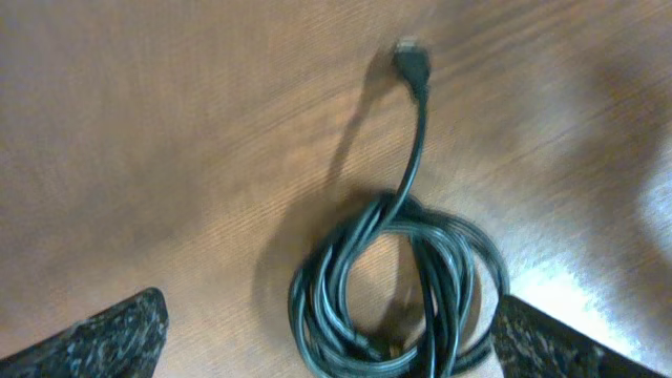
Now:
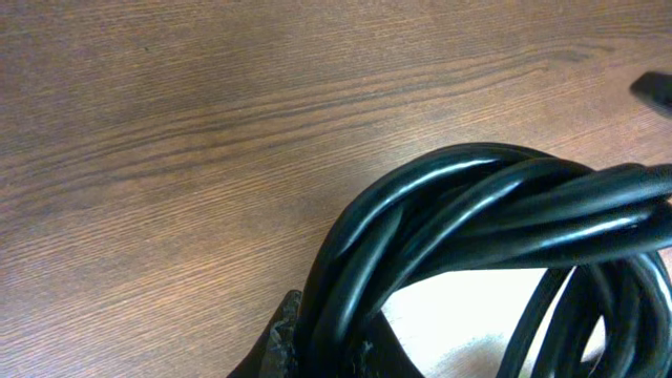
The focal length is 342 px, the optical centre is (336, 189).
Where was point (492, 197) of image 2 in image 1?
moved
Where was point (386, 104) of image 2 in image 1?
[548, 14]
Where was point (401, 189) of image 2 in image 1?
moved
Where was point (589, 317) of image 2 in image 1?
on the gripper
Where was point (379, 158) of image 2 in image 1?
[552, 76]
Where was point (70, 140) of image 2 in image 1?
[246, 116]
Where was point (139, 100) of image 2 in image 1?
[297, 66]
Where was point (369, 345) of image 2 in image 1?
on the gripper
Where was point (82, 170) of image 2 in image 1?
[260, 143]
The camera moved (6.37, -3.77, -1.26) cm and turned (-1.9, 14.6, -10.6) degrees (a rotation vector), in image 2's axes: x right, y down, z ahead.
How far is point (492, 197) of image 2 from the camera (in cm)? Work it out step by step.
In image 1: it moved, so can't triangulate
Depth ~ 8.0 cm
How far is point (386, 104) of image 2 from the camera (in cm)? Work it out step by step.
In image 1: (548, 14)
Lens distortion: small
Corrected for the turn = (548, 14) rotated by (1.9, -14.6, 10.6) degrees = (470, 52)
Shift in x = 470 - 386 = 84 px
Pixels from centre = 470 - 336 = 134 px
Depth = (focal length * move right - pixels from centre * move ahead) / shift = (342 * 6.37 - 134 * (-1.26)) / 84 = (2178.54 - (-168.84)) / 84 = 2347.38 / 84 = 27.9 cm
